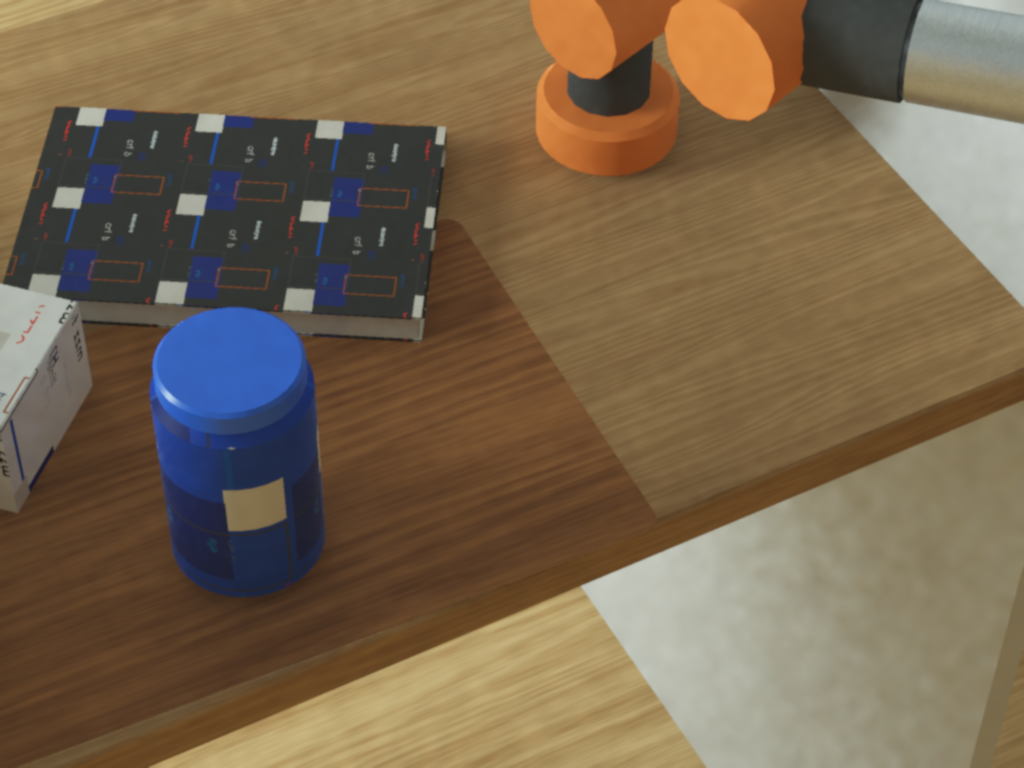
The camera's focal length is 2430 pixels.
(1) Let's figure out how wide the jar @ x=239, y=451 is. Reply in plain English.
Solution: Best guess: 8 cm.
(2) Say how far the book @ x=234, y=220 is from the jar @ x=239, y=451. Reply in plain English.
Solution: I get 28 cm.
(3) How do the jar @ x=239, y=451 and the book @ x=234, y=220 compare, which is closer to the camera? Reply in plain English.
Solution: The jar is nearer.
